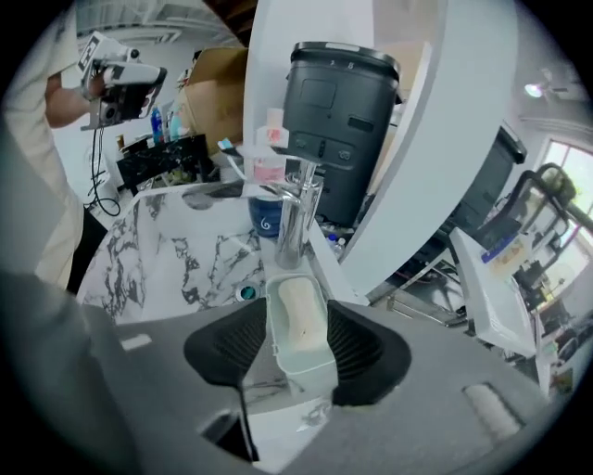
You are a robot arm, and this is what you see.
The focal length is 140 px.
Check: the drain located at (246, 292) nearer than 20 centimetres to camera? No
How far from the camera would you say the faucet located at (294, 224) is? Round it. Looks like 18 centimetres.
quick q: the blue cup located at (264, 222) under 15 centimetres from the cam? No
What's the camera's distance to point (191, 219)? Round it. Roughly 34 centimetres.
Calculate the distance from the blue cup located at (264, 222) to the drain located at (246, 292). Round it. I get 19 centimetres.
How far into the scene is the dark grey machine located at (342, 110), counting from the camera? Round it. Around 47 centimetres.
Compare the pink bottle located at (270, 162) with point (202, 215): which one is closer to the camera? Pretty sure it's the pink bottle located at (270, 162).
